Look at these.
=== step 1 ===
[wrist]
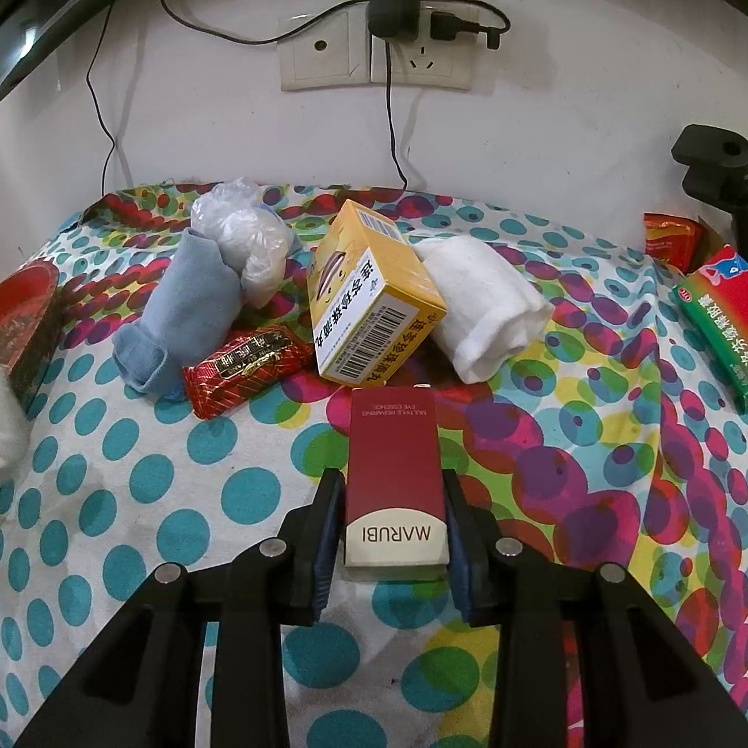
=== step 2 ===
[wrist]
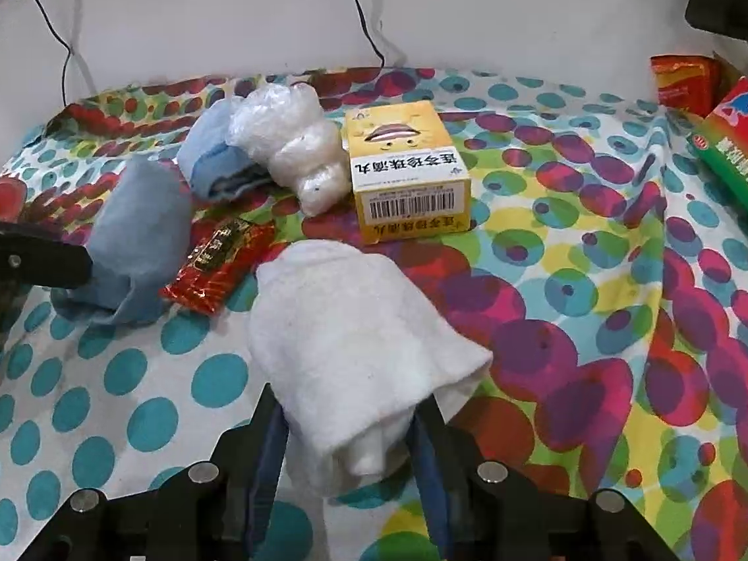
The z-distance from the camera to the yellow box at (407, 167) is 170mm.
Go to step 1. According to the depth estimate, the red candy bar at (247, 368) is 146mm from the camera.
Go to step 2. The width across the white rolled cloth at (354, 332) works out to 57mm.
